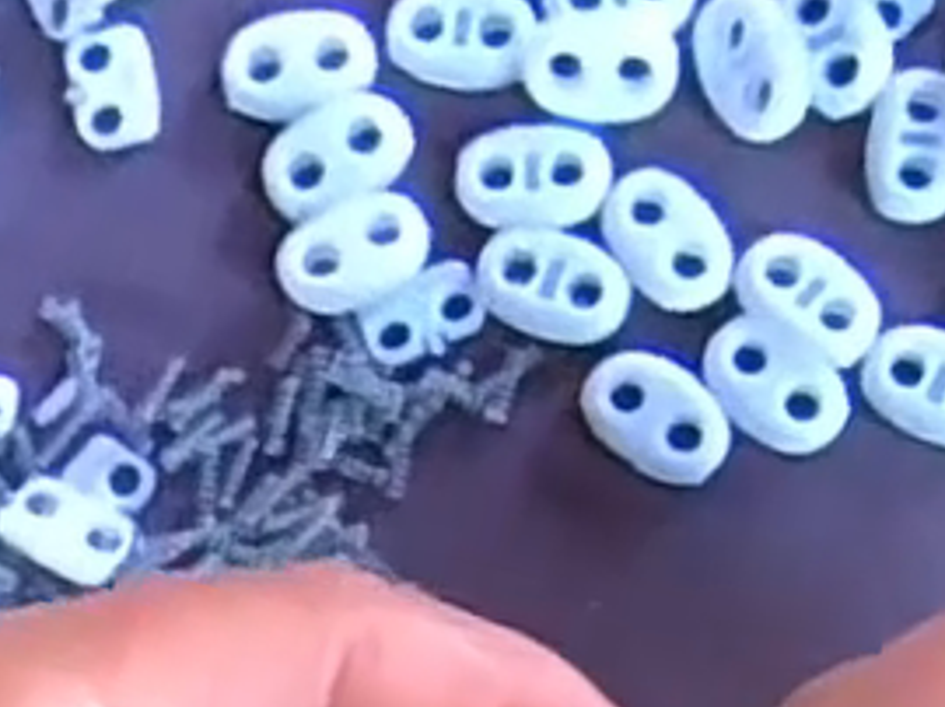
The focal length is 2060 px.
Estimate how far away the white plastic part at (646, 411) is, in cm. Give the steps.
Opposite edges: (591, 369), (722, 466)
Physical span ~ 2.4 cm
Span in pixels = sqrt((722 - 591)**2 + (466 - 369)**2) = 163 px
Depth = focal length * physical span / span in pixels = 2060 * 2.4 / 163 = 30.3 cm
